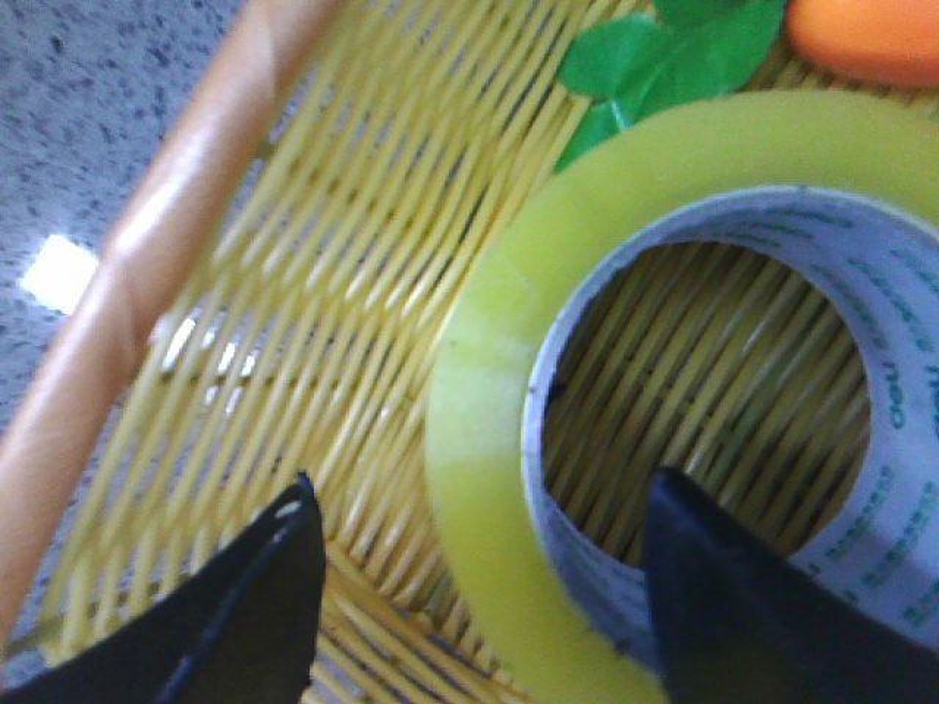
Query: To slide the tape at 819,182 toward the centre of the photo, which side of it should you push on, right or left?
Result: right
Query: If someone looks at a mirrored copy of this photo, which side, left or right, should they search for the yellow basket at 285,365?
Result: right
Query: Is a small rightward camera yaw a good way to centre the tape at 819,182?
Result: yes
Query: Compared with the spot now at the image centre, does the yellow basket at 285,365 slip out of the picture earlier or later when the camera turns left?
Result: later
